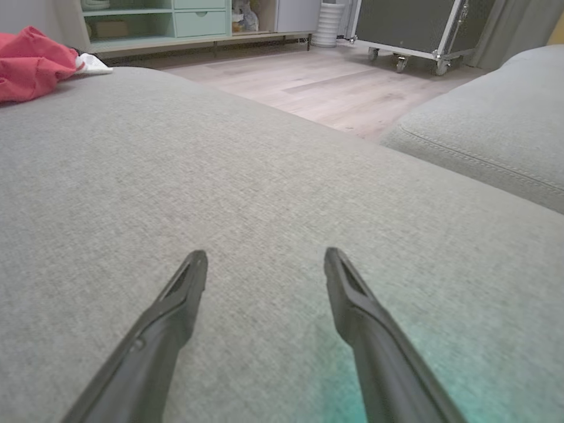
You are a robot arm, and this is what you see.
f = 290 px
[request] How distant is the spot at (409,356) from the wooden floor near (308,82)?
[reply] It comes to 204.8 centimeters.
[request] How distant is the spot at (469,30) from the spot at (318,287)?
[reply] It comes to 294.6 centimeters.
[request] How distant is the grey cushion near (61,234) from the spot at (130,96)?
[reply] It comes to 23.1 centimeters.
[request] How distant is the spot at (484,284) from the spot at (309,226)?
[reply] It comes to 8.1 centimeters.
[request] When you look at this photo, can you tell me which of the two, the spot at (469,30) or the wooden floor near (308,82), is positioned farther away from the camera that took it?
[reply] The spot at (469,30).
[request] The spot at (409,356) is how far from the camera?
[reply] About 6.8 centimeters from the camera.
